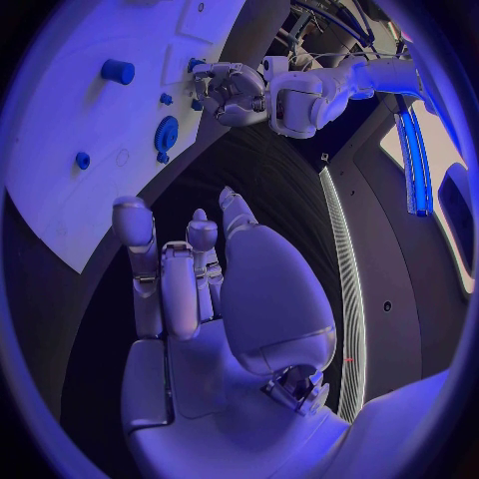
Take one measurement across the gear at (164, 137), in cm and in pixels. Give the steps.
Actual size ≈ 7.6 cm
Edges: (156, 159), (173, 117)
Apparent size = √((173 - 156)² + (159 - 117)²) = 45 px
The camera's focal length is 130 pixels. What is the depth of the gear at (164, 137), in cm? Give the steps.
Distance = focal length × actual size / apparent size = 130 × 7.6 / 45 = 22.0 cm
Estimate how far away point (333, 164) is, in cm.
224.4
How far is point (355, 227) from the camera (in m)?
1.353
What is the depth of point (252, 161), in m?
1.218
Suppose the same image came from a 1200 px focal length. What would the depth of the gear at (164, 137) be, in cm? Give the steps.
Distance = focal length × actual size / apparent size = 1200 × 7.6 / 45 = 202.7 cm
